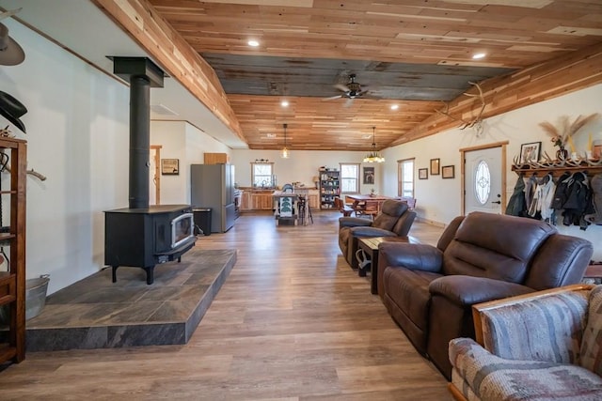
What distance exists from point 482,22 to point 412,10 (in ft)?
3.09

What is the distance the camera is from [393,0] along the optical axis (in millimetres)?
2783

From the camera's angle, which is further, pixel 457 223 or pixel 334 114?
pixel 334 114

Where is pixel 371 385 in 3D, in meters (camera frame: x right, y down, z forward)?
(0.43, 1.13, 1.63)

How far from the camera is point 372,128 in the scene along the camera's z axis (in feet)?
28.4

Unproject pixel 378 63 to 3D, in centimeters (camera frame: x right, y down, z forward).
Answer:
(130, -230, 446)

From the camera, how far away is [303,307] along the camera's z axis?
262 centimetres

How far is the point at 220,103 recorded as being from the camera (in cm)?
562

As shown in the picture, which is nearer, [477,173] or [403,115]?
[477,173]

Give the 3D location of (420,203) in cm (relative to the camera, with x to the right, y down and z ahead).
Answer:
(370, 9, 823)

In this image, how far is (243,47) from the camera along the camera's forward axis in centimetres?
392

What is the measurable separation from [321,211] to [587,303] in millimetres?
9425

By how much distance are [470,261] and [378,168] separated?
9.72m

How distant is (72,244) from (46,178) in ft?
2.40

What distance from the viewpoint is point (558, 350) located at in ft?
4.02

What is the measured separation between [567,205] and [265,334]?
4.16 m

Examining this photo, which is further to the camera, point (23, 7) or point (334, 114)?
point (334, 114)

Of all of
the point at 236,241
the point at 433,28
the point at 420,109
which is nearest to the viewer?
the point at 433,28

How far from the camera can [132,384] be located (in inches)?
64.1

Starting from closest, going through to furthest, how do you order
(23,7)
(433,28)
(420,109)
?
(23,7) → (433,28) → (420,109)

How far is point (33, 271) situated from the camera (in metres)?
2.38

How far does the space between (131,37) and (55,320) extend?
2480 millimetres

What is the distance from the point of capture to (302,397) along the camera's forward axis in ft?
5.02
